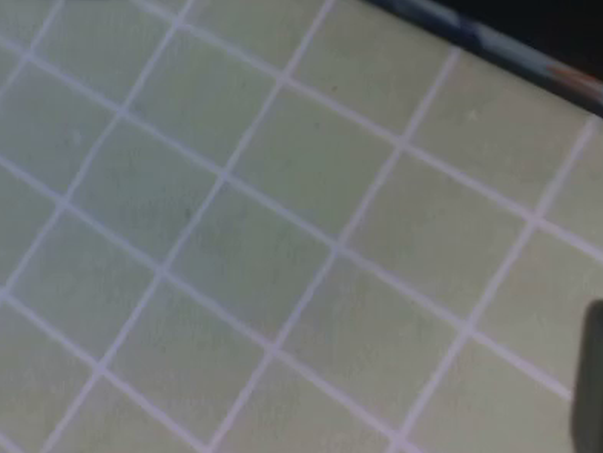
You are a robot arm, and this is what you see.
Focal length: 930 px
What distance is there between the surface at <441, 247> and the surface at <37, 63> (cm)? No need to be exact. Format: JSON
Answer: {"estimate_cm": 19}
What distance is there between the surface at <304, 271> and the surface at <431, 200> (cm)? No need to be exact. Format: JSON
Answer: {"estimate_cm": 5}
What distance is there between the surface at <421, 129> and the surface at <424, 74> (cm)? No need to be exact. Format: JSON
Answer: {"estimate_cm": 2}
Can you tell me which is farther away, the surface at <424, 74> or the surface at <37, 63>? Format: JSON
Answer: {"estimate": "surface at <37, 63>"}
